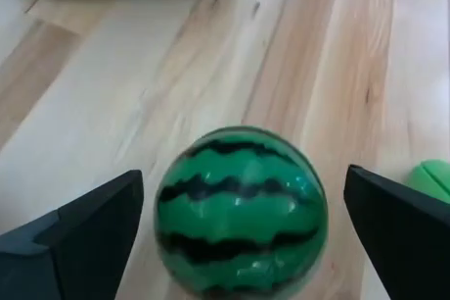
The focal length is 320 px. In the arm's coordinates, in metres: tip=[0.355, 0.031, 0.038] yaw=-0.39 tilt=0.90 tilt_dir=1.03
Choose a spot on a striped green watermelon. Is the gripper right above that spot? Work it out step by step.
Striped green watermelon: pixel (242, 207)
Going straight down, the gripper lands at: (241, 182)
Gap right in the picture: about -0.005 m
Gap up in the picture: about -0.014 m
Picture right, in the arm's axes = (cos(yaw), sin(yaw)) = (cos(-0.39), sin(-0.39)) = (0.925, -0.380)
Picture up, in the arm's axes = (-sin(yaw), cos(yaw)) = (0.380, 0.925)
Move = gap right * picture right + gap up * picture up = -0.005 * (0.925, -0.380) + (-0.014) * (0.380, 0.925) = (-0.010, -0.011) m
Target = tip + move = (0.355, 0.031) + (-0.010, -0.011) = (0.345, 0.020) m
Length of the move = sqrt((-0.010)^2 + (-0.011)^2) = 0.015 m
Lined up (within 0.02 m)? 0.015 < 0.02, so yes
